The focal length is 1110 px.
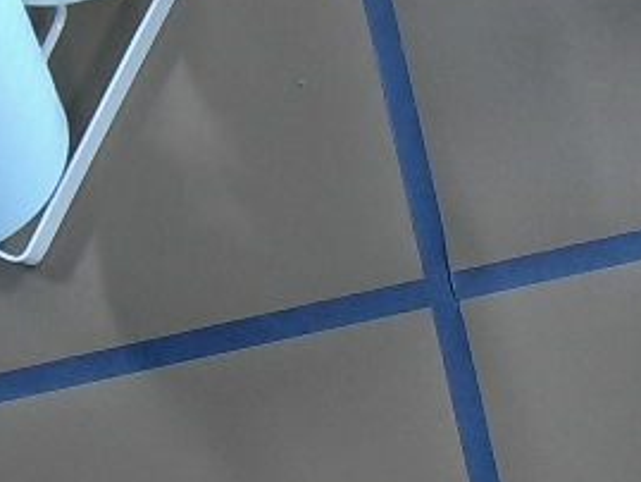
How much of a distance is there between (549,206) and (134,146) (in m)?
0.139

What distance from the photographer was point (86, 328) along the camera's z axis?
37.4 centimetres

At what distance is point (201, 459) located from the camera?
36.6 centimetres

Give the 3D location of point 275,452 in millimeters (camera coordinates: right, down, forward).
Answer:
(-15, 70, 364)

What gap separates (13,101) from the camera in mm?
271

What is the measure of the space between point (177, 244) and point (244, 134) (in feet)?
0.140

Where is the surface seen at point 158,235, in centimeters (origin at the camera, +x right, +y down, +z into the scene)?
(-5.4, -0.2, 37.6)

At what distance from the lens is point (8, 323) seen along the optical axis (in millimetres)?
377

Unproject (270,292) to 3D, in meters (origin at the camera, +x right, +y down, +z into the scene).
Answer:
(-0.017, 0.017, 0.371)

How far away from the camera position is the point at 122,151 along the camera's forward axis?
0.380 metres

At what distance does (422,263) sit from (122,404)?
0.110 metres

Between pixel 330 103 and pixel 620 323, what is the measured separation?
12.1 centimetres

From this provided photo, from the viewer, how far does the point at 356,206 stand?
1.220 feet

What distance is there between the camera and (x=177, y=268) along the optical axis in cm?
37.4

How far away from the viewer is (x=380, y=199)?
37.1cm

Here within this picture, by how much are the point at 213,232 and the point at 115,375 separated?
2.27 inches

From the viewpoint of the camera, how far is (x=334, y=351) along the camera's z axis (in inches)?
14.43
